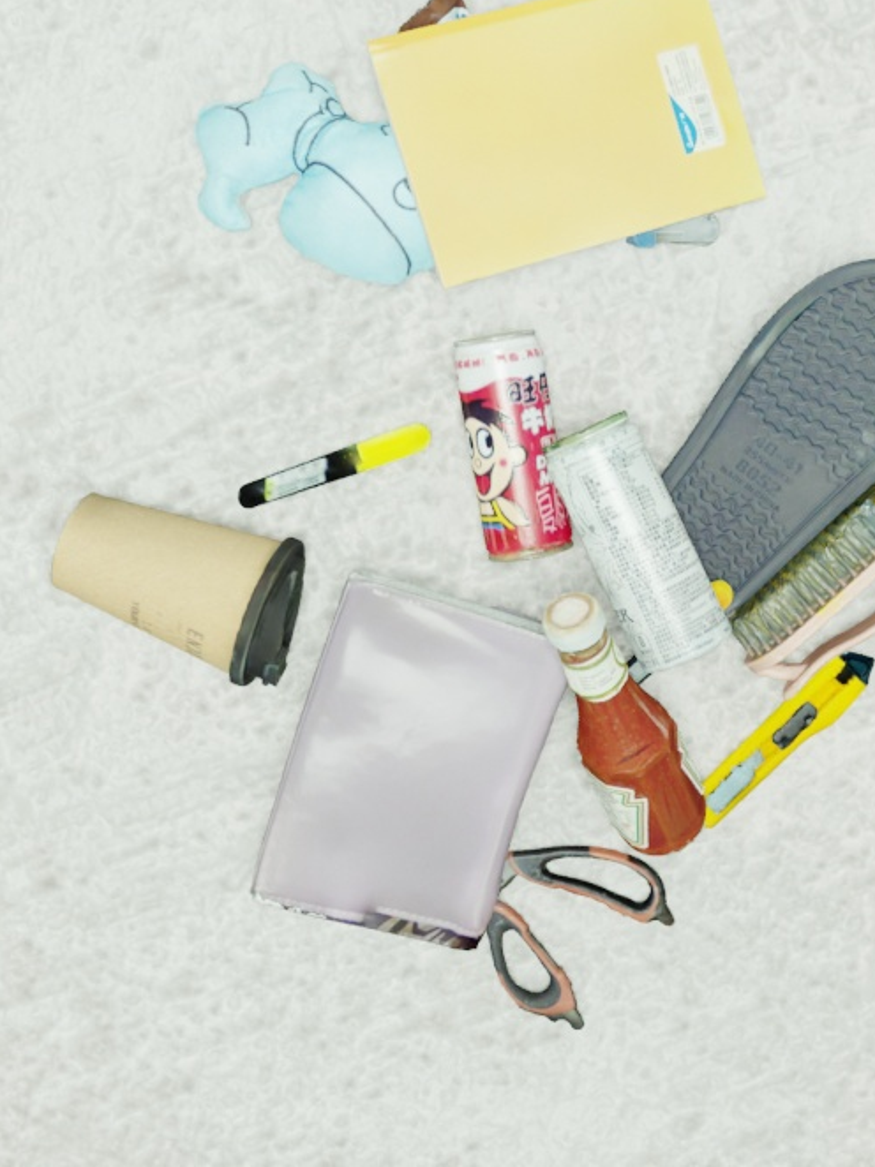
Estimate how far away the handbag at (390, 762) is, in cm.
96.0
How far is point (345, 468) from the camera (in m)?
0.97
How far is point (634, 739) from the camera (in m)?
0.92
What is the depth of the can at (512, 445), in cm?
96.6
